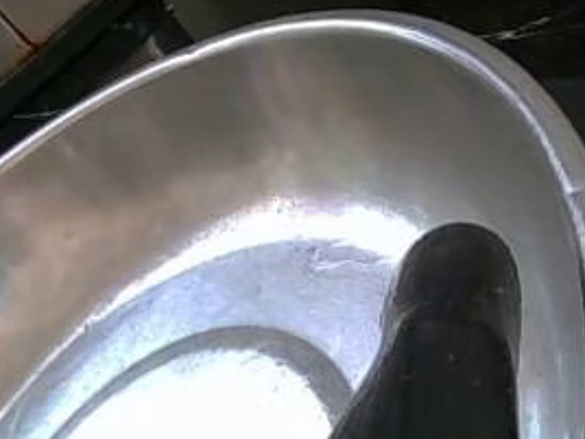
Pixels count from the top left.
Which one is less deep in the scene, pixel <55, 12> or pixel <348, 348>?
Pixel <348, 348>.
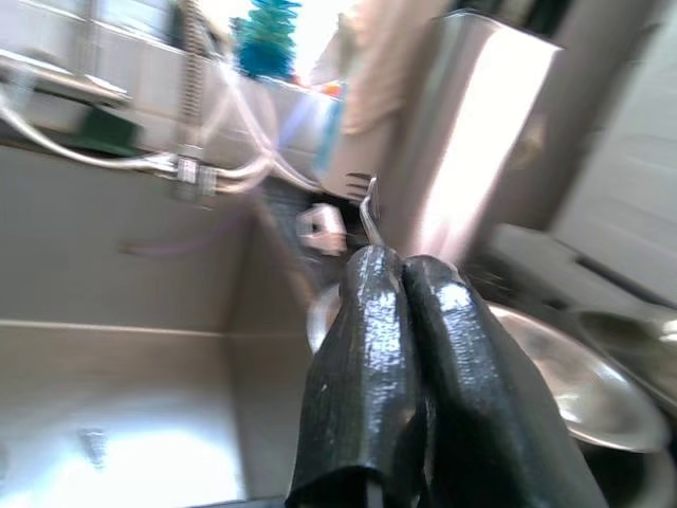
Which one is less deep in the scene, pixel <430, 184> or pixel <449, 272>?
Pixel <449, 272>.
